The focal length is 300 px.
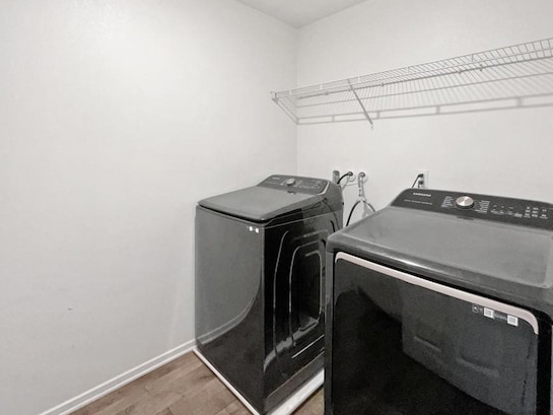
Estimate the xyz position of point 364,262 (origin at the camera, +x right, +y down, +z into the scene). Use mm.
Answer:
(312, 194, 1025)

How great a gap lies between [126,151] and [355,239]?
4.55 feet

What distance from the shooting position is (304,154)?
261 centimetres

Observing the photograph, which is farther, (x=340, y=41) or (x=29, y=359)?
(x=340, y=41)

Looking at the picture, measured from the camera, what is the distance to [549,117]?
55.6 inches

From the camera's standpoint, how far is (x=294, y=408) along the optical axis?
5.24ft

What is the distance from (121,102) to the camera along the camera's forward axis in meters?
1.69

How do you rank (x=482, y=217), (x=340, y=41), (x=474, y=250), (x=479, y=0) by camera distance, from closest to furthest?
(x=474, y=250) < (x=482, y=217) < (x=479, y=0) < (x=340, y=41)

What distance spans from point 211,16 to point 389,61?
122 cm

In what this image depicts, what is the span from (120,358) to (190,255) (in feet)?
2.40

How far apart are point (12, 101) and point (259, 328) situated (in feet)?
5.12

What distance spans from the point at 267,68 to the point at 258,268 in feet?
5.44

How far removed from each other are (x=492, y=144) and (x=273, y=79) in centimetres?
163

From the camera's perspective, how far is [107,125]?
1.65 m

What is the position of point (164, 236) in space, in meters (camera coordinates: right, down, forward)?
(-0.72, 0.19, 1.93)

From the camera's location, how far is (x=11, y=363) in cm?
144

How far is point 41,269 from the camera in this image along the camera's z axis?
4.92ft

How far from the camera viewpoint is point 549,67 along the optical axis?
1413mm

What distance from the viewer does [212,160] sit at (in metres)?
2.11

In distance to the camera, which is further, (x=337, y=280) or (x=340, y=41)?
(x=340, y=41)

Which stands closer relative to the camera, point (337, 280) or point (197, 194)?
point (337, 280)

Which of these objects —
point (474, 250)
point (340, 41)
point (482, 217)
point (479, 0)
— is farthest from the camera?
point (340, 41)

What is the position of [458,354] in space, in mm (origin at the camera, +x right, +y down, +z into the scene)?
(521, 422, 816)
